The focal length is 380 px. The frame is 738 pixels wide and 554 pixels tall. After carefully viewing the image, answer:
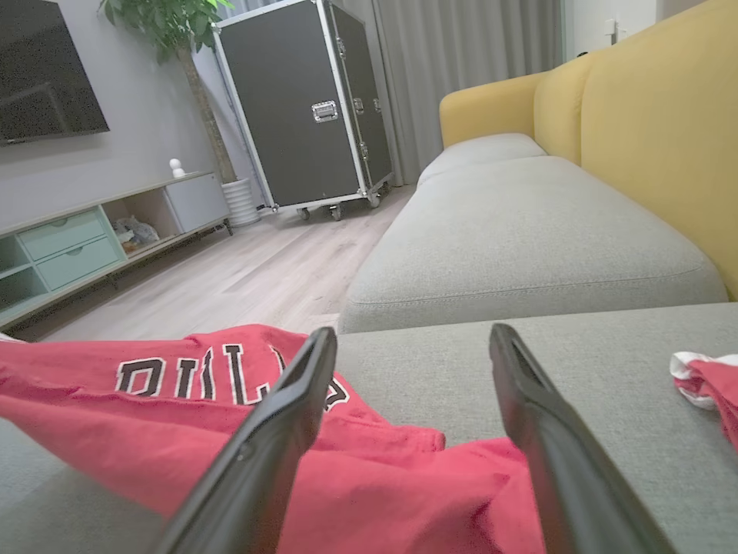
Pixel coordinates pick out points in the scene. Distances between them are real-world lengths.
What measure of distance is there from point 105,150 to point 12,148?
20.42 inches

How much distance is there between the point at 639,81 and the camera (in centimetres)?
75.9

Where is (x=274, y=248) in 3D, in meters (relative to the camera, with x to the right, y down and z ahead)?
(-0.559, -0.168, 2.371)

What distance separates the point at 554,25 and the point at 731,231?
3.110 m

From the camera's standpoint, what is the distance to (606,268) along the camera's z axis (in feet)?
1.567

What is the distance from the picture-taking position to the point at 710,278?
449 millimetres

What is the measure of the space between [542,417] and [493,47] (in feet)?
11.594

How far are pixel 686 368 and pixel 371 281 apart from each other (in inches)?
17.73

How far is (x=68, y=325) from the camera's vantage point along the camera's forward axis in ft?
6.374

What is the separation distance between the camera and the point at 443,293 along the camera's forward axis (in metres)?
0.540

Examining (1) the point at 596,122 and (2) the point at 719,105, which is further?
(1) the point at 596,122

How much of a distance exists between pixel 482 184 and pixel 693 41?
0.513 m

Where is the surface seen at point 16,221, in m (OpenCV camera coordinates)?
(-1.789, -0.281, 2.075)

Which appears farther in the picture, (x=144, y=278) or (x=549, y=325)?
(x=144, y=278)

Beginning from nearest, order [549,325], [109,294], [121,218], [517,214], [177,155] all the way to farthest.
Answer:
1. [549,325]
2. [517,214]
3. [109,294]
4. [121,218]
5. [177,155]

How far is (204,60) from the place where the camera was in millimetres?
3353

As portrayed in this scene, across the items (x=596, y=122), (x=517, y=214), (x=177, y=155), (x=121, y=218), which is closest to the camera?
(x=517, y=214)

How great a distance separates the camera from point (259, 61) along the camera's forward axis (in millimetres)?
2414

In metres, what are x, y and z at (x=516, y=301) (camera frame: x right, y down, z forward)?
(0.201, 0.033, 0.499)

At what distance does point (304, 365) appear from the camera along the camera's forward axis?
3.60 inches

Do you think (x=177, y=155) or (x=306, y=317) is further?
(x=177, y=155)

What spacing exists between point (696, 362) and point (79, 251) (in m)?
2.410

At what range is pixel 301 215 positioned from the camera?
121.85 inches
